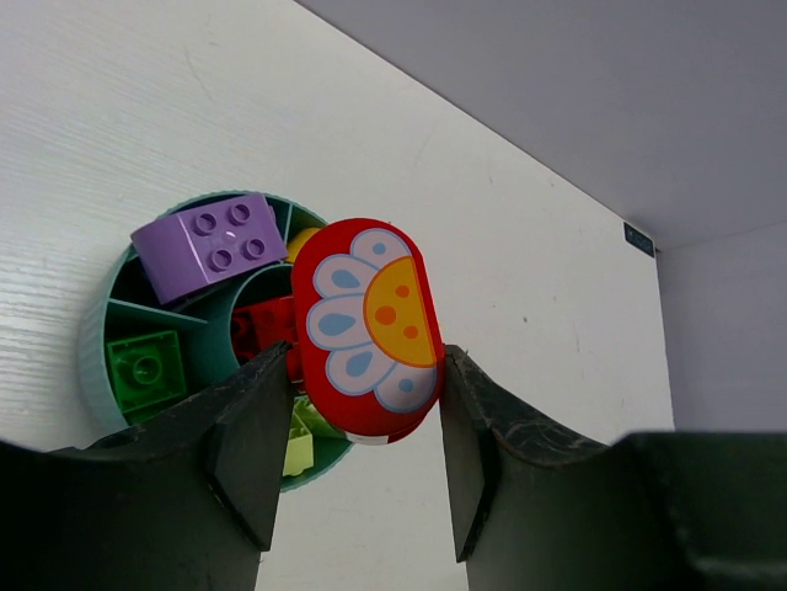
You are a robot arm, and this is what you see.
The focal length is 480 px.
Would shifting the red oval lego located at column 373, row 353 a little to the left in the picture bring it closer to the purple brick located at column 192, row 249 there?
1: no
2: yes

2

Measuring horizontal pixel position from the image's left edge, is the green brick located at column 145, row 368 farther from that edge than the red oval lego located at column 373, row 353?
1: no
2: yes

1

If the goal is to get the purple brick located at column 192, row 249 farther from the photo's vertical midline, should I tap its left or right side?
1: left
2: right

2

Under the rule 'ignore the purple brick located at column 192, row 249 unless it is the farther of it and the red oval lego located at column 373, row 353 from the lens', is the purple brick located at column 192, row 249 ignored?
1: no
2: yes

1

